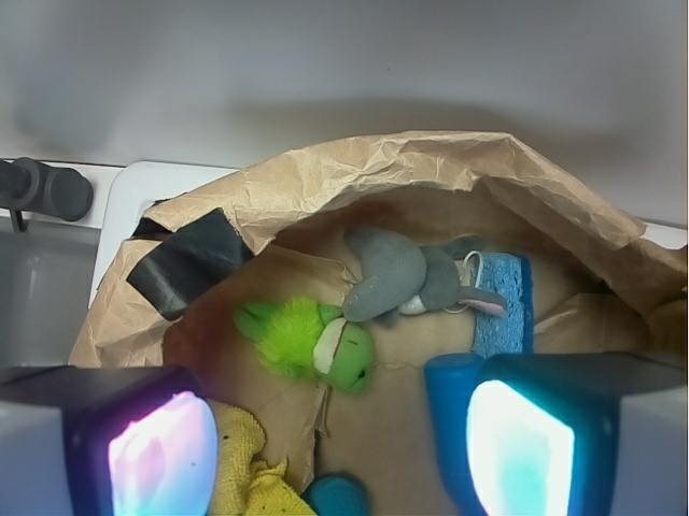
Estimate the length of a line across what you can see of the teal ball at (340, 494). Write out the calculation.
Actual size: about 3.4 cm
Edges: (304, 494), (367, 494)
Size in the image = 367 - 304 = 63 px
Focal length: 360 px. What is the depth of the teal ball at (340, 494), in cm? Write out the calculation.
Depth = focal length * actual size / size in the image = 360 * 3.4 / 63 = 19.4 cm
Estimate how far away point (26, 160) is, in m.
0.216
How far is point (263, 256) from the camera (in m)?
0.215
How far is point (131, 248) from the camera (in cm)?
11.6
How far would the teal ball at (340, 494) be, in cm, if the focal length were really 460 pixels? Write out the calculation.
Depth = focal length * actual size / size in the image = 460 * 3.4 / 63 = 24.8 cm
